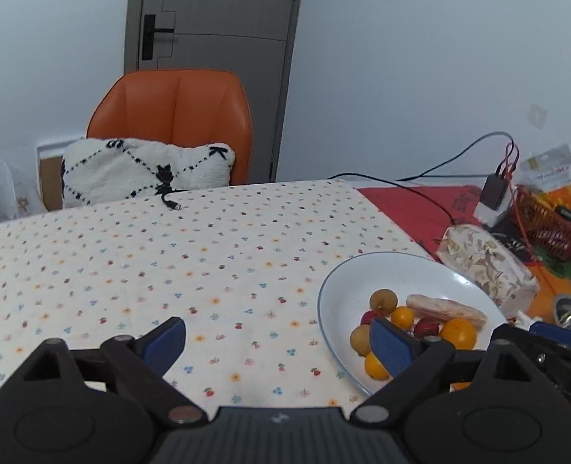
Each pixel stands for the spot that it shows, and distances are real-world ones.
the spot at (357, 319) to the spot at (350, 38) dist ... 127 cm
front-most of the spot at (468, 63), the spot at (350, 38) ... the spot at (468, 63)
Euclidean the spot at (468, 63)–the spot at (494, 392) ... 99 cm
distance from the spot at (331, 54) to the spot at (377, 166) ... 59 cm
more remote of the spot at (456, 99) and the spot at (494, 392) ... the spot at (456, 99)
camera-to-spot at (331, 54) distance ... 129 cm
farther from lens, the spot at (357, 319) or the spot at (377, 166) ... the spot at (377, 166)
